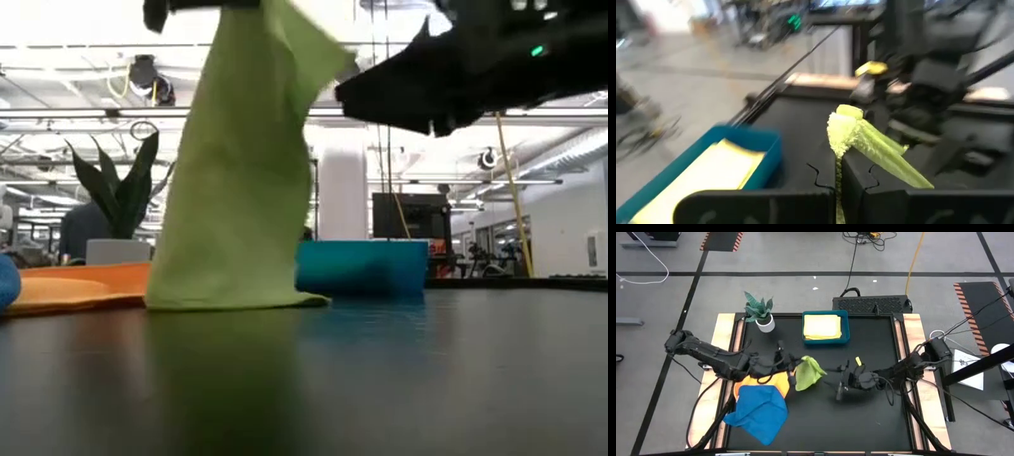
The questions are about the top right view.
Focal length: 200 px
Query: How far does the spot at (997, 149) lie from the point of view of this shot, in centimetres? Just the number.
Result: 43.6
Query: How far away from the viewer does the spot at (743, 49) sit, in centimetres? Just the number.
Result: 461.7
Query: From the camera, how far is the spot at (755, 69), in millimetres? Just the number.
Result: 3515
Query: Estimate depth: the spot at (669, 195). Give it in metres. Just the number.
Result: 0.380
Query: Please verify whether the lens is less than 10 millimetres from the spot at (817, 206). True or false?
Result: false
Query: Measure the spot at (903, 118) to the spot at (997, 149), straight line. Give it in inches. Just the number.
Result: 13.4
